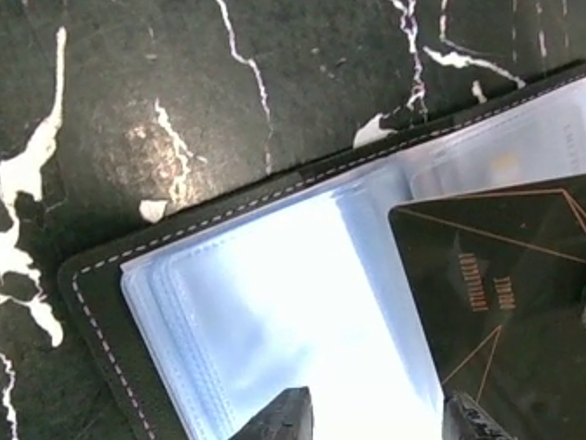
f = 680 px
| L/R of the black VIP credit card w.r.t. gripper | right |
| TCP to the black VIP credit card along tool axis (inches) | 0.7 |
